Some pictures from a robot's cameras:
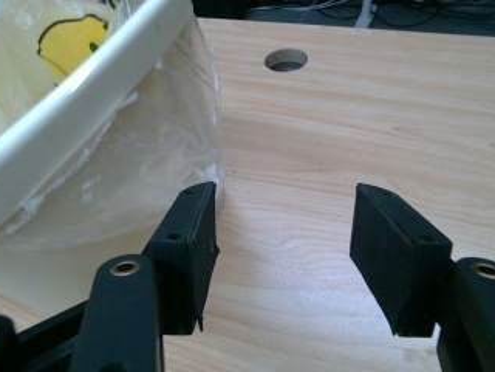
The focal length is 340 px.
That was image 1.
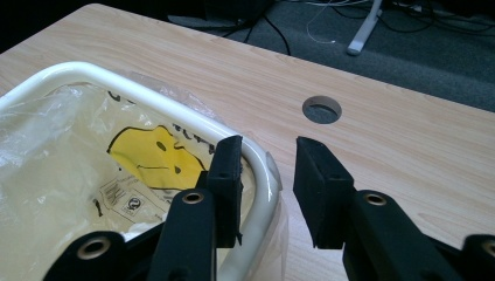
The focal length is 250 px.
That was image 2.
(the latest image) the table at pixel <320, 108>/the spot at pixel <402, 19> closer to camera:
table at pixel <320, 108>
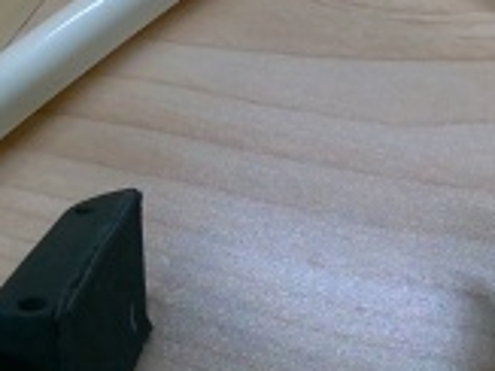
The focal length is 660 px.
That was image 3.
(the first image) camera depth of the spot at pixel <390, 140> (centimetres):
28.7
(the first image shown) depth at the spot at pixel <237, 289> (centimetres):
22.3
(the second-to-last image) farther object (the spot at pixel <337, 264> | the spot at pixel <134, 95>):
spot at pixel <337, 264>
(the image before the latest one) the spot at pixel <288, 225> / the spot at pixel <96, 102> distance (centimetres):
19.2
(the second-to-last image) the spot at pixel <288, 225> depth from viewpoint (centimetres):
24.5
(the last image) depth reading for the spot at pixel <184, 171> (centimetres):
12.2
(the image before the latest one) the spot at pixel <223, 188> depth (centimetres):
7.2
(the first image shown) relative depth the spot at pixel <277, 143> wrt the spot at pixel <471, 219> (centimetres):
7.2
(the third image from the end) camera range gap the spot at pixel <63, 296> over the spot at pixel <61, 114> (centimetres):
4.0
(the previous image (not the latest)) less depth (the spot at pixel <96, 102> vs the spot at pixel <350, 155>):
spot at pixel <96, 102>
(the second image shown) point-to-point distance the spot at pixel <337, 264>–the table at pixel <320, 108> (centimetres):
18.8
